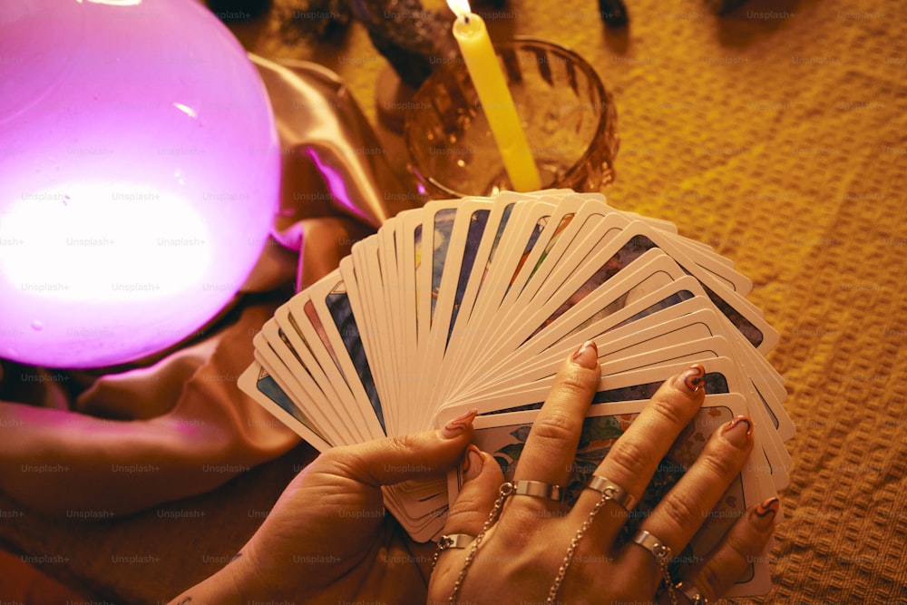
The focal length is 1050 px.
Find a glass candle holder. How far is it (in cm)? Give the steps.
Location: (541, 112)
Endpoints: (405, 138), (616, 111)
Size in pixels = sqrt((616 - 405)^2 + (138 - 111)^2) = 213 px
Physical size ≈ 11.1 cm
Depth = focal length * physical size / size in pixels = 1050 * 11.1 / 213 = 54.7 cm
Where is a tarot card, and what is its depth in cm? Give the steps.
Location: (666, 476)
Endpoints: (478, 419), (761, 501)
Size in pixels = sqrt((761 - 478)^2 + (501 - 419)^2) = 295 px
Physical size ≈ 11.2 cm
Depth = focal length * physical size / size in pixels = 1050 * 11.2 / 295 = 39.9 cm
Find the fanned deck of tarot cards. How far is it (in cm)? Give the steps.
Location: (516, 335)
Endpoints: (267, 326), (779, 375)
Size in pixels = sqrt((779 - 267)^2 + (375 - 326)^2) = 514 px
Physical size ≈ 21.0 cm
Depth = focal length * physical size / size in pixels = 1050 * 21.0 / 514 = 42.9 cm
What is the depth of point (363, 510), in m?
0.42
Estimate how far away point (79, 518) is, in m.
0.51
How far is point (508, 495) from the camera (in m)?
0.40
